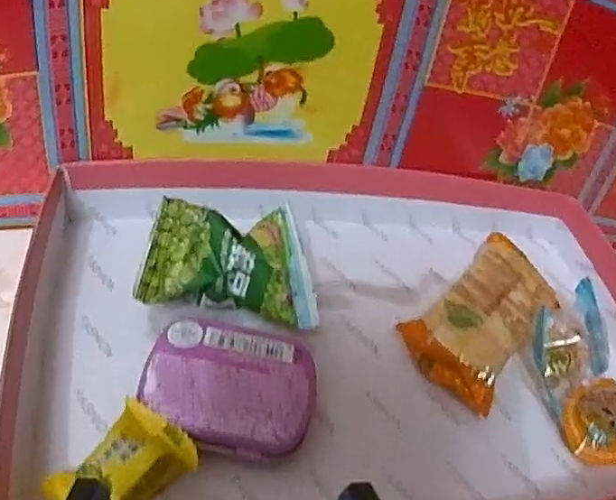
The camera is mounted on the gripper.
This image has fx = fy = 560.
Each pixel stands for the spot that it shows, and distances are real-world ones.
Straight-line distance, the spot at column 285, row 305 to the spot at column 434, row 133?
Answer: About 0.124 m.
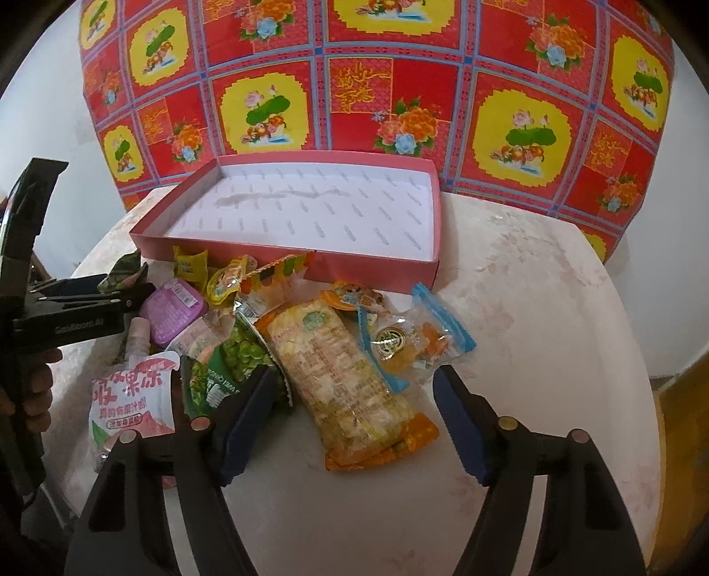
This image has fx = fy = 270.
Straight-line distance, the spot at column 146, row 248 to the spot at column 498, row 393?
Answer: About 0.310 m.
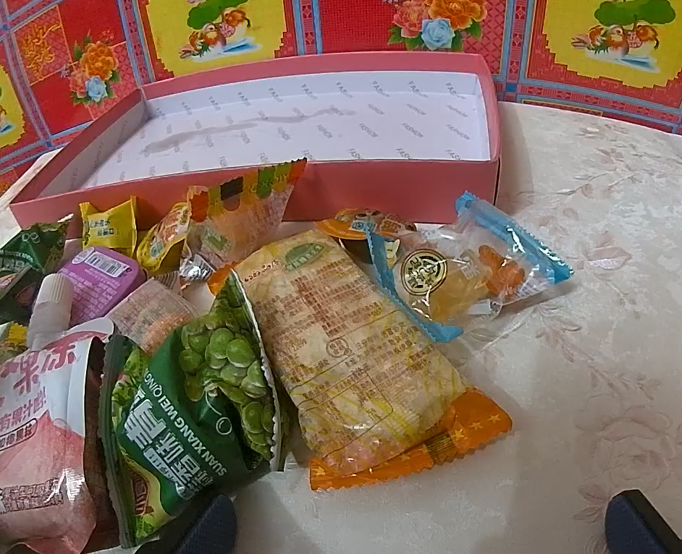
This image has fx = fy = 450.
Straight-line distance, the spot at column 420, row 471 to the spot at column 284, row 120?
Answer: About 0.253 m.
